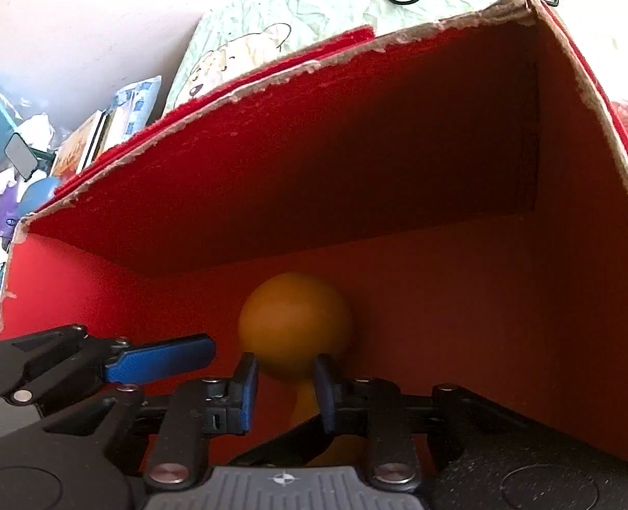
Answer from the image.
1. Do you see an orange ball anywhere? True or false?
True
2. Locate the red cardboard box with one point.
column 439, row 151
